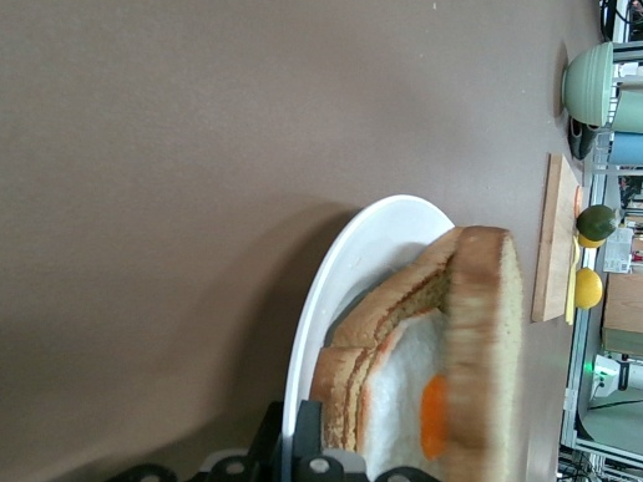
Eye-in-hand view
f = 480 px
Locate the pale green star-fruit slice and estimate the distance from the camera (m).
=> I can't see the pale green star-fruit slice here.
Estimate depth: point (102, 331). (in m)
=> 0.123 meters
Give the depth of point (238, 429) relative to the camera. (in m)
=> 0.172 meters
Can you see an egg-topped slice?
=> yes
